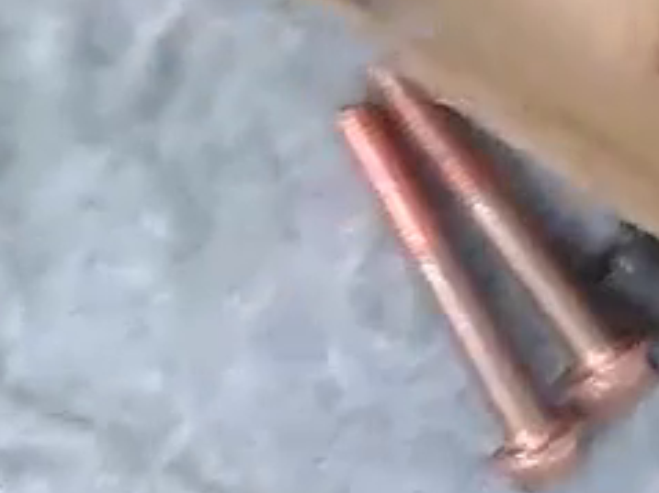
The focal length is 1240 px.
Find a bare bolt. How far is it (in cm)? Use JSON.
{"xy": [541, 442], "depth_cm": 22.0}
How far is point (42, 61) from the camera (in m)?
0.215
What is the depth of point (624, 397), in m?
0.221
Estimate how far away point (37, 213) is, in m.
0.222
